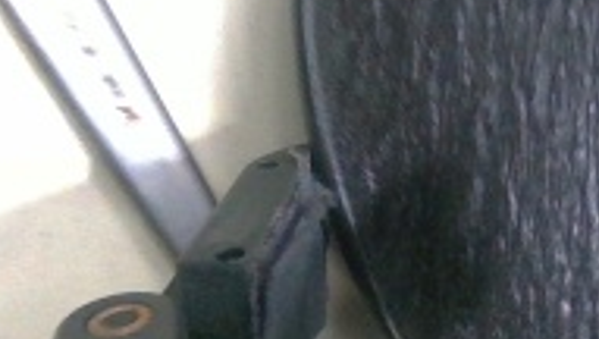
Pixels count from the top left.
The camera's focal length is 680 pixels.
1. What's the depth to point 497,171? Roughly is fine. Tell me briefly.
12 cm from the camera.
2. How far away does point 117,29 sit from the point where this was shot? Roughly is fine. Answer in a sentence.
It's about 11 cm away.
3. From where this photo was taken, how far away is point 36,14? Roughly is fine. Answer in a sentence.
I'd say 10 cm.
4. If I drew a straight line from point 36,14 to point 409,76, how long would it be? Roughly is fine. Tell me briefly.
About 5 cm, straight-line.
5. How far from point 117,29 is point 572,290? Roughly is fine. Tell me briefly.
Somewhere around 9 cm.
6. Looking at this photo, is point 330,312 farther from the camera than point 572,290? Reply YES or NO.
NO
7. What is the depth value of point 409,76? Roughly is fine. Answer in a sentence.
That's 11 cm.
